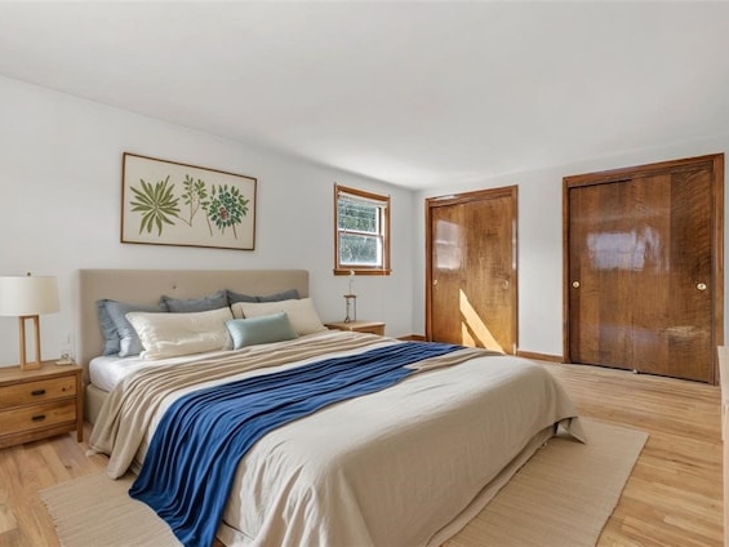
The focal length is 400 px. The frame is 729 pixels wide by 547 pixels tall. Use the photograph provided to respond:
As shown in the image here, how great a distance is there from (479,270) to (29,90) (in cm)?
489

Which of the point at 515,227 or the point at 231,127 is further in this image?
the point at 515,227

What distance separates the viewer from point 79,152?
2.98 meters

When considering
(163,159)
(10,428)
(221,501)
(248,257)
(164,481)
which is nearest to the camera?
(221,501)

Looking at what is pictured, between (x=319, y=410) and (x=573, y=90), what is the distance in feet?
8.89

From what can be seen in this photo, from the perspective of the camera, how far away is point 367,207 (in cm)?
548

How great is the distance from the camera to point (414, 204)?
20.3ft

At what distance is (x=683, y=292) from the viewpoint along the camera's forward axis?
13.2ft

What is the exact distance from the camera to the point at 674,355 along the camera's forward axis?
411cm

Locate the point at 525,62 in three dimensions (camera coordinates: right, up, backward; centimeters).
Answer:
(97, 127, -242)

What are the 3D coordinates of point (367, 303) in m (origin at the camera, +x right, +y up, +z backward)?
(0.04, -0.41, -5.43)

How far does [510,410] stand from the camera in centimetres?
216

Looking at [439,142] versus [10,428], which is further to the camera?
[439,142]

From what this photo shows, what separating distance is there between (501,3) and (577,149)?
2731 mm

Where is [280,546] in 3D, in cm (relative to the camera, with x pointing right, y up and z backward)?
(-28, -91, -134)

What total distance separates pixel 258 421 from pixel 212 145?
2937 mm

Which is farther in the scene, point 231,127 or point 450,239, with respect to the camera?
point 450,239

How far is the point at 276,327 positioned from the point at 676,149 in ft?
14.0

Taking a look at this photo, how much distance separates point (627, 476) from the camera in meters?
2.18

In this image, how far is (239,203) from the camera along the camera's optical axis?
394 centimetres

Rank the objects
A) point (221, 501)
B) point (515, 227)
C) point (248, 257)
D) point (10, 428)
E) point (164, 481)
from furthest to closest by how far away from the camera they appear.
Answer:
1. point (515, 227)
2. point (248, 257)
3. point (10, 428)
4. point (164, 481)
5. point (221, 501)

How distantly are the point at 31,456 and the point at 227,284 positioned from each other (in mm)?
1790

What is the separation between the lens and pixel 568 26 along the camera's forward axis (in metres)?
2.08
